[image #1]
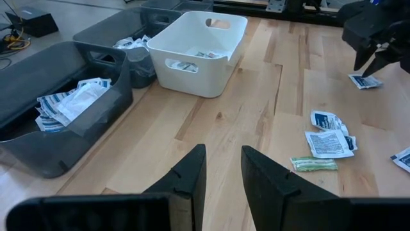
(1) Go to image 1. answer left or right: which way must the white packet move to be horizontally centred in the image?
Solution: left
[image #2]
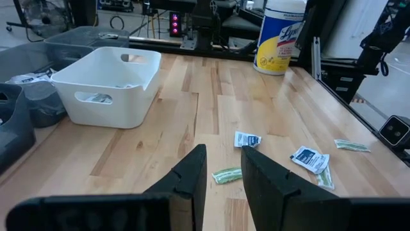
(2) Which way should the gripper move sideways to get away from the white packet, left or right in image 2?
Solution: left
